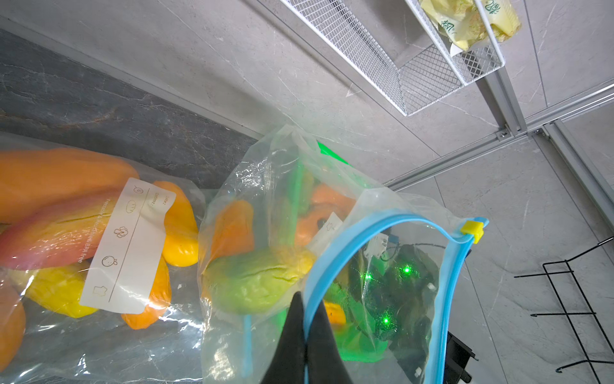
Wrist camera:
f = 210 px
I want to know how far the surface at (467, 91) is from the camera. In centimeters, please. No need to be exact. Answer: 48
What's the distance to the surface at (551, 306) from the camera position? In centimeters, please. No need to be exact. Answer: 49
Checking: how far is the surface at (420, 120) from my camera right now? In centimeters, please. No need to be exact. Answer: 54
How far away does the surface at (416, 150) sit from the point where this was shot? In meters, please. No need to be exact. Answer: 0.66
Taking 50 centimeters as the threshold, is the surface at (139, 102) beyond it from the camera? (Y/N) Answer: N
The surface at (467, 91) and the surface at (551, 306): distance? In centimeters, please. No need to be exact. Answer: 50
